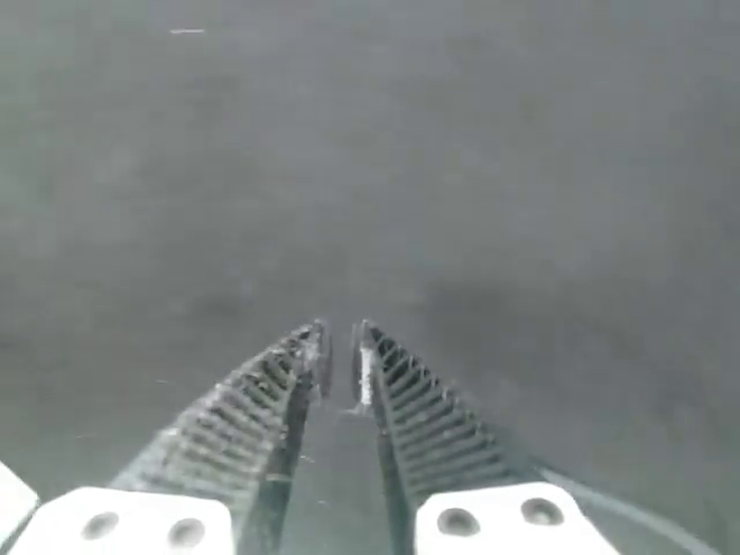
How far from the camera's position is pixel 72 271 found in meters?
0.166

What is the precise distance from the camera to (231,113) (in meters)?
0.156

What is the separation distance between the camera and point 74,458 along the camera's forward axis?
0.179 meters

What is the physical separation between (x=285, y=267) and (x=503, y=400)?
0.085m

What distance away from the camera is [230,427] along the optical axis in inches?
3.71

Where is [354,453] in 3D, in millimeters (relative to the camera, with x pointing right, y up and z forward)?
(-9, -60, 179)

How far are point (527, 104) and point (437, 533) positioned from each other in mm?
126

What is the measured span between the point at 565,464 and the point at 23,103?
208 mm

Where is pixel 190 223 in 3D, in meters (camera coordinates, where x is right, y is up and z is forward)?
(-0.059, 0.017, 0.163)

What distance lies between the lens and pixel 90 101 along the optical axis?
15.6cm

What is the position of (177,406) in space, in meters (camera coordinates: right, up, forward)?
(-0.068, -0.043, 0.175)

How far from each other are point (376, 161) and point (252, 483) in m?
0.104

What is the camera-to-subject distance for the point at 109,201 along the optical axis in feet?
0.531

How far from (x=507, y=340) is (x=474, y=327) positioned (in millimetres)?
12

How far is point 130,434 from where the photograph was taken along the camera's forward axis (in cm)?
17.7

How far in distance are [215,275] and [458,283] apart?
78 mm

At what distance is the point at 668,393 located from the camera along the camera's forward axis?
17.5 centimetres

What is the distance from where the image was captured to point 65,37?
0.152 metres
